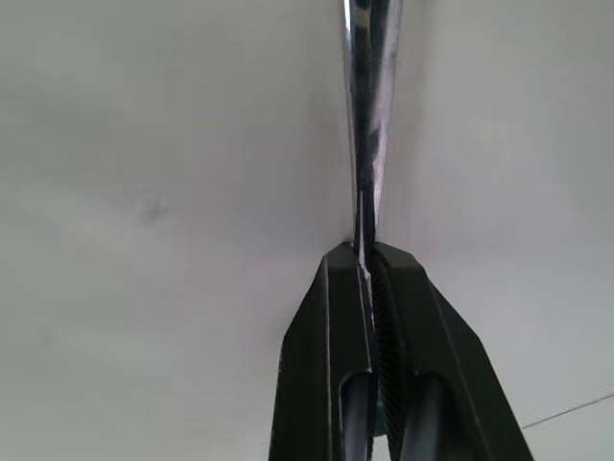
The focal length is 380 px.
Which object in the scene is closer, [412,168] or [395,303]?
[395,303]

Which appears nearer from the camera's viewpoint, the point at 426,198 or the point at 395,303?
the point at 395,303

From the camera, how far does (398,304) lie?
0.068 m

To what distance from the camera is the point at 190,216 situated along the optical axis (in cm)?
9.4

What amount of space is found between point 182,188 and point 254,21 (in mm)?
40

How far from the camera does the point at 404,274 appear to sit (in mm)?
74

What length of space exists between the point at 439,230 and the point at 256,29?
0.071 metres

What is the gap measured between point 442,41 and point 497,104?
2.3cm

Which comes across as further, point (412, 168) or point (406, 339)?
point (412, 168)

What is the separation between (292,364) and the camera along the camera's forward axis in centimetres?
6.1

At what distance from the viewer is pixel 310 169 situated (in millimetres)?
90

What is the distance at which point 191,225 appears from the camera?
0.095 meters

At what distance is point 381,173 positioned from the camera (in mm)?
85

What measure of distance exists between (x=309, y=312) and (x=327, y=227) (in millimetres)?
37

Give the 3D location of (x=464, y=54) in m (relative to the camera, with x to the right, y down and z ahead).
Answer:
(0.035, -0.038, 0.081)

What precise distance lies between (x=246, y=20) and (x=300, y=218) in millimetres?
46

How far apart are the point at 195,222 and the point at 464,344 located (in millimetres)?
66

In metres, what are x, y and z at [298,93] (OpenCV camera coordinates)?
(-0.001, -0.029, 0.080)

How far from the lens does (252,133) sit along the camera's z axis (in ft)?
0.277

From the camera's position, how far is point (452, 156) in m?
0.095

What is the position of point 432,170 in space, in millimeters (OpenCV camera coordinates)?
(33, -15, 96)
